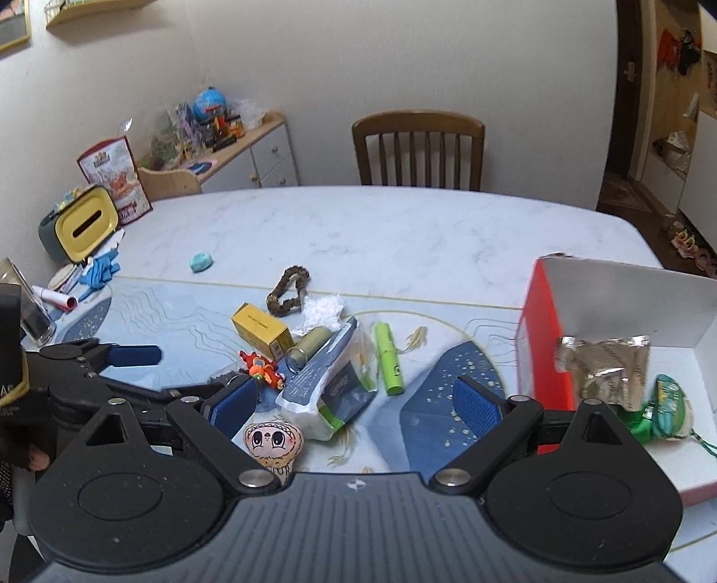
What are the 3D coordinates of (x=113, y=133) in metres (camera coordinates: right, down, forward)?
(-0.746, -0.513, 0.743)

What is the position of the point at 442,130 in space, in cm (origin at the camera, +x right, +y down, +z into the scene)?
(29.3, -56.1, 98.9)

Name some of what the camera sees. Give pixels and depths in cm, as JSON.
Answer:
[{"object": "blue-and-white pouch", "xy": [327, 386], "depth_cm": 26.5}, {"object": "cartoon-face charm", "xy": [273, 444], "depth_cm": 24.8}, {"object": "table", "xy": [381, 233], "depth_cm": 51.0}, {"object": "green tube", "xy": [389, 359], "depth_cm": 32.0}, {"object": "open box", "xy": [545, 341], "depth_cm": 22.4}, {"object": "crinkled foil packet", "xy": [603, 366], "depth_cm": 23.9}]

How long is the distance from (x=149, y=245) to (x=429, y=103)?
100.3 centimetres

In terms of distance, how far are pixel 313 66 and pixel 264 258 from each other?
0.939 metres

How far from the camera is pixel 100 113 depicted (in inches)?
26.42

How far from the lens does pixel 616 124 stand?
6.125 ft

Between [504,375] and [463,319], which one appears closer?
[504,375]

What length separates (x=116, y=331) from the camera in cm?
42.3

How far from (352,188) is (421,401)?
463mm

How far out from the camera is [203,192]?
78.7 cm

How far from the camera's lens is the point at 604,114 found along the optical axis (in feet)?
2.748

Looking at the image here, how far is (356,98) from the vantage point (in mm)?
1075

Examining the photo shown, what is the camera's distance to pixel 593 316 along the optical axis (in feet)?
0.930

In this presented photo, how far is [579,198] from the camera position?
3.632ft

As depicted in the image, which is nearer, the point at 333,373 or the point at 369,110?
the point at 333,373

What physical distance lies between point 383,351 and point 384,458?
107 millimetres
